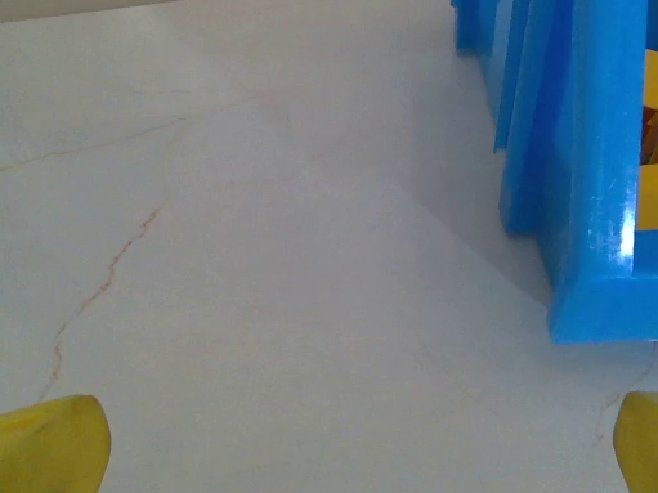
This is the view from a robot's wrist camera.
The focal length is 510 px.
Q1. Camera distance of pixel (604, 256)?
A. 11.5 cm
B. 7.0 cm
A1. A. 11.5 cm

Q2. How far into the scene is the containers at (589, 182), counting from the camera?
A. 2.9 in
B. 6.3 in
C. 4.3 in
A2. C. 4.3 in

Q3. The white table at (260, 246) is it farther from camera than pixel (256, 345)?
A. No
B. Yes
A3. B. Yes

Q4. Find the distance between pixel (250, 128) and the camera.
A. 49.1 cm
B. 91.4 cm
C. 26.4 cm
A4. C. 26.4 cm

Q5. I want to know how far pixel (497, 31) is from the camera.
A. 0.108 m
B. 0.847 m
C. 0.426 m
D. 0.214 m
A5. D. 0.214 m

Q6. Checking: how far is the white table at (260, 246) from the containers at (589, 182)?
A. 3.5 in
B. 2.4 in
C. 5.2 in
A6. C. 5.2 in

